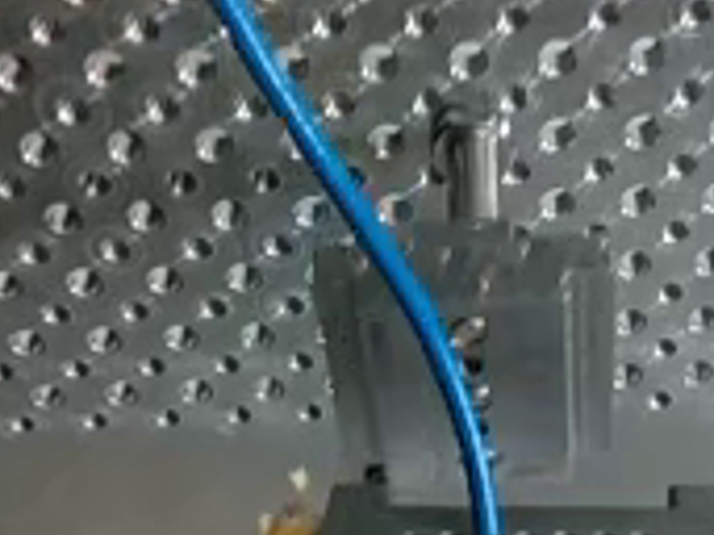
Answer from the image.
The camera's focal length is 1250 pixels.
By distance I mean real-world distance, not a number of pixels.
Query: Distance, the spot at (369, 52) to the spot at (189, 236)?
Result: Close to 0.069 m.
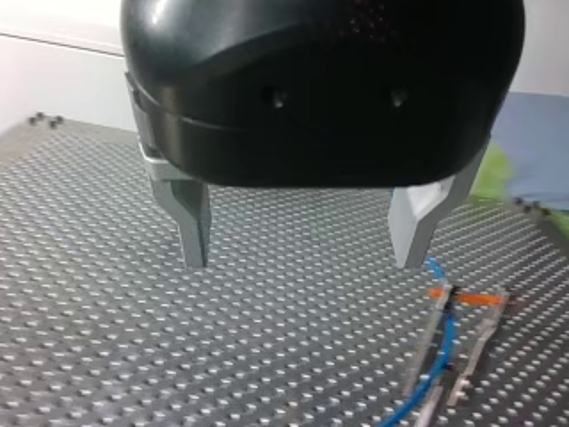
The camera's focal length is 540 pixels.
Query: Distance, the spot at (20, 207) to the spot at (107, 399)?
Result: Close to 0.297 m.
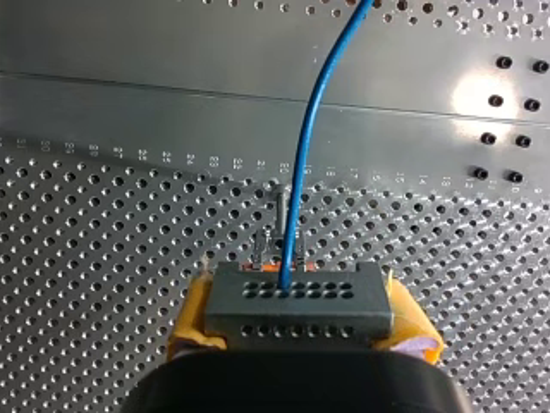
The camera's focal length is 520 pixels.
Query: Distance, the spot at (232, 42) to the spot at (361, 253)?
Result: Close to 0.210 m.
